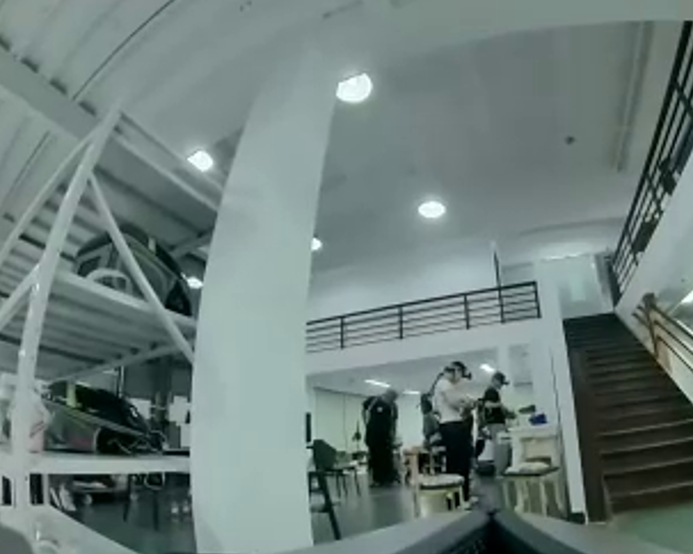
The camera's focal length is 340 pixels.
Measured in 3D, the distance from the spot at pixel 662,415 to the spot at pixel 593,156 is 16.5 feet.
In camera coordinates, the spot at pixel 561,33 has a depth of 12.1 feet.
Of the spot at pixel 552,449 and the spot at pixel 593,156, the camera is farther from the spot at pixel 593,156.
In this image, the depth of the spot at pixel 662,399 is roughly 7.5 feet.
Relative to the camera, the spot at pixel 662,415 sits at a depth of 6.9 feet.
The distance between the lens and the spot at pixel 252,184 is 4.0 feet.
